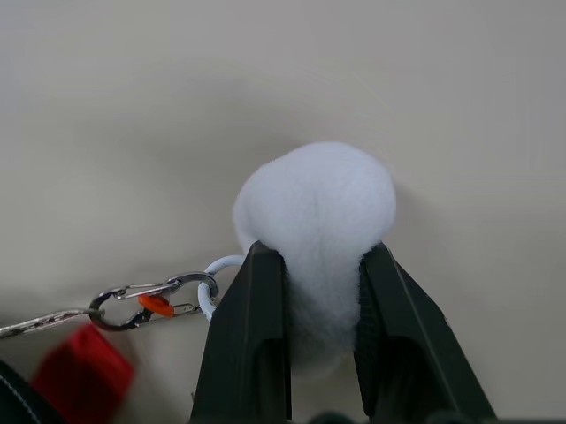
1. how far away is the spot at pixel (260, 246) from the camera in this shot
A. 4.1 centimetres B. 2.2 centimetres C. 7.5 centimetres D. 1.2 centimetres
C
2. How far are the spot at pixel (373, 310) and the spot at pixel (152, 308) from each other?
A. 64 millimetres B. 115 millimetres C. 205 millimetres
A
